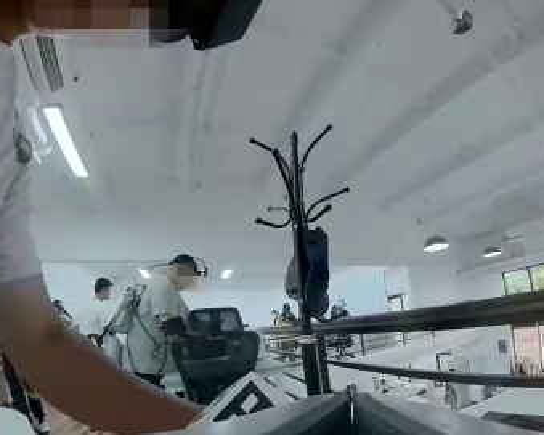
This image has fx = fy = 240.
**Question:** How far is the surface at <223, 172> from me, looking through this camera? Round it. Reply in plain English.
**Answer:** 16 ft from the camera.

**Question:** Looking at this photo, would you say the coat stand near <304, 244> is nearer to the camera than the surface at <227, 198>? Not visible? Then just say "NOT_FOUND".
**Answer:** yes

